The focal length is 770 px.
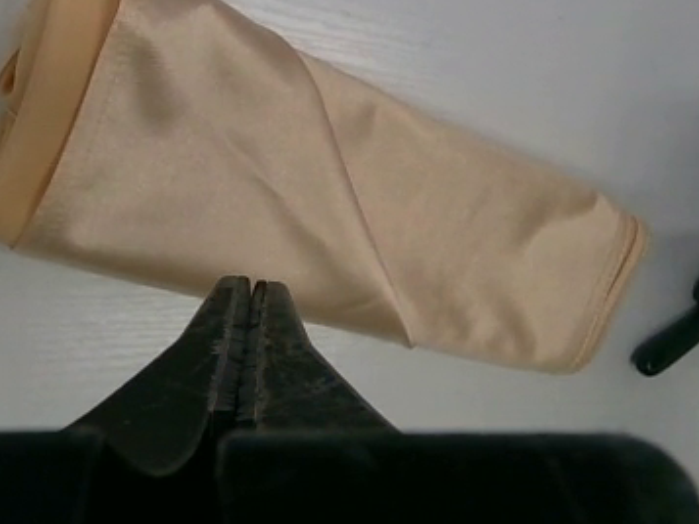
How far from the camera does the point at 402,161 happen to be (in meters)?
0.274

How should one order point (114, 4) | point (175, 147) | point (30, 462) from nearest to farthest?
point (30, 462), point (114, 4), point (175, 147)

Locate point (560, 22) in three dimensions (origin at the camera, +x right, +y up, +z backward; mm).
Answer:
(87, 99, -317)

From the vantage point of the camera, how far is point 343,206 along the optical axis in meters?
0.255

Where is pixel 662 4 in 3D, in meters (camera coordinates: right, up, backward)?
(0.139, 0.115, -0.346)

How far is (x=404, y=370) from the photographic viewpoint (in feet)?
1.038

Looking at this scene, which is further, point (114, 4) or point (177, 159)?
point (177, 159)

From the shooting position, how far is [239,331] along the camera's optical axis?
0.112 metres

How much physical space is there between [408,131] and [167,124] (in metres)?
0.091

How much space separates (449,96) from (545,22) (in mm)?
56

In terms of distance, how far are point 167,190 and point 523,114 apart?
0.162 metres

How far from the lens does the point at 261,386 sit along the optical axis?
91 millimetres

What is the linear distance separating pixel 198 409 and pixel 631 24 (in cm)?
31.4

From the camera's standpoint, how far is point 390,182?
0.898 ft

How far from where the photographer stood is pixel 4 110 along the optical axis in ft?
0.694

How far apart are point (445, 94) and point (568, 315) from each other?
104 millimetres

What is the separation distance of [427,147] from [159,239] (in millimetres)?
106

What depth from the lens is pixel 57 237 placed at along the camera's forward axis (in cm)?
21.0

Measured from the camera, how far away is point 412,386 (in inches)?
12.62

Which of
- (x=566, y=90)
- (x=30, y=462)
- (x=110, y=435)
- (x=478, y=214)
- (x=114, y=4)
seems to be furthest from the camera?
(x=566, y=90)

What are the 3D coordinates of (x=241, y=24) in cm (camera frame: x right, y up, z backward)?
(-3.3, 7.2, -22.6)

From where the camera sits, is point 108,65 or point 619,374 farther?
point 619,374

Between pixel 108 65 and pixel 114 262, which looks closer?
pixel 108 65
